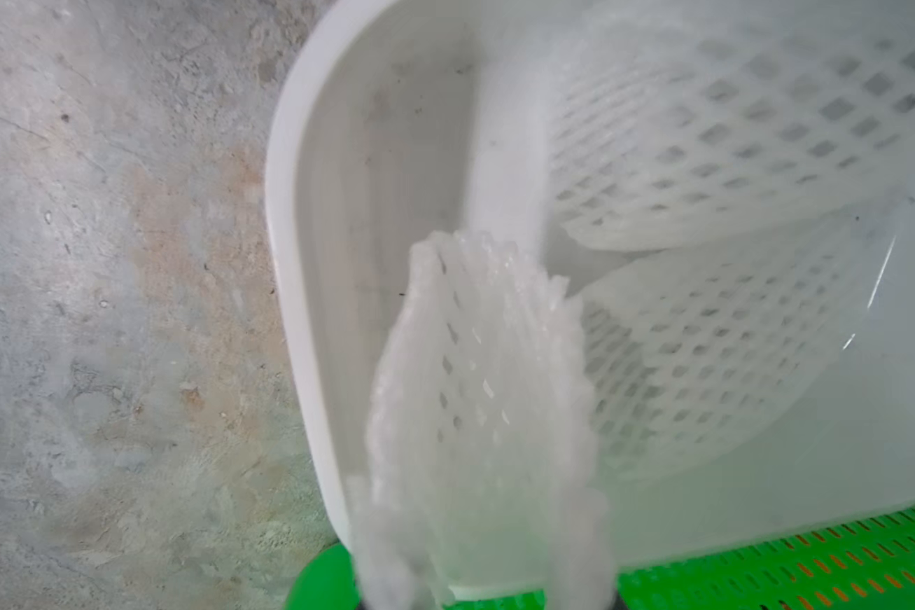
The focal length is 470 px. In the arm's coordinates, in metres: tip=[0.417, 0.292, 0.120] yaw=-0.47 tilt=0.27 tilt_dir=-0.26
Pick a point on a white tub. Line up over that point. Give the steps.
White tub: at (297, 225)
Where the gripper would land: (419, 336)
Gap right in the picture ≈ -0.031 m
Gap up in the picture ≈ 0.059 m
Picture right, in the arm's axes = (cos(yaw), sin(yaw)) = (cos(-0.47), sin(-0.47)) = (0.892, -0.453)
Picture up, in the arm's axes = (-sin(yaw), cos(yaw)) = (0.453, 0.892)
Move = gap right · picture right + gap up · picture up = -0.031 · (0.892, -0.453) + 0.059 · (0.453, 0.892) = (-0.001, 0.067) m
Target = tip + move = (0.417, 0.292) + (-0.001, 0.067) = (0.416, 0.359) m
Length of the move = √((-0.001)² + 0.067²) = 0.067 m
Already lined up (within 0.02 m)? 0.067 ≥ 0.02, so no
